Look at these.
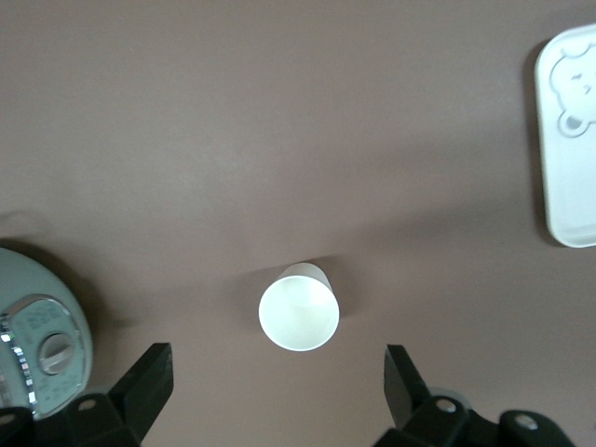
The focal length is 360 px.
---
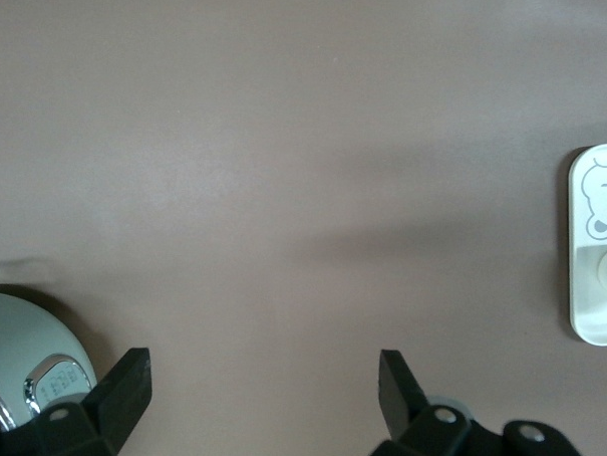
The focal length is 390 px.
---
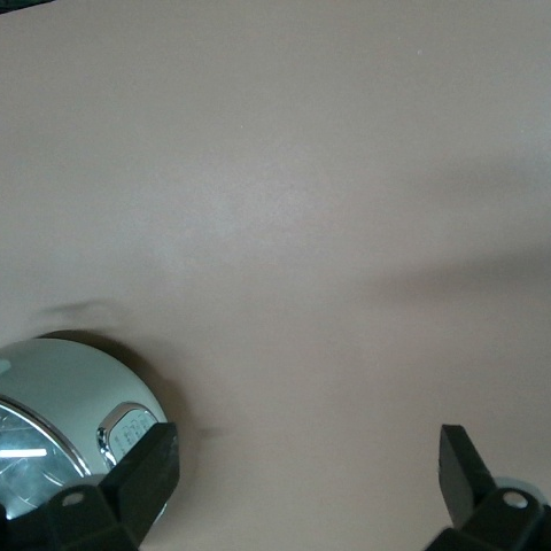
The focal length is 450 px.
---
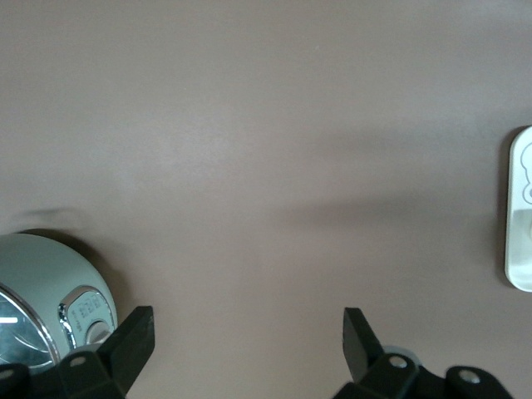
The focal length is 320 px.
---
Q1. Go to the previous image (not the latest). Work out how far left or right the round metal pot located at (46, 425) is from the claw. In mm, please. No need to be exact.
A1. 219 mm to the left.

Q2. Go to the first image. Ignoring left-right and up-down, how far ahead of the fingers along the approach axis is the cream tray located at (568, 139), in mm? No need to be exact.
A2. 222 mm.

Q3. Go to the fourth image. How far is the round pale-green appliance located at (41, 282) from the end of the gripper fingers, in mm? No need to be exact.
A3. 322 mm from the fingertips.

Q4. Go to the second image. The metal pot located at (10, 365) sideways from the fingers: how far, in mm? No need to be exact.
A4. I'd say 244 mm to the left.

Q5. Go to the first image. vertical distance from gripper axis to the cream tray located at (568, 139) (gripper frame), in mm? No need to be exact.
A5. A correction of 135 mm up.

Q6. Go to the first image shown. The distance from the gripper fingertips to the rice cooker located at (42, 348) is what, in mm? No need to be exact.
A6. About 315 mm from the rice cooker located at (42, 348).

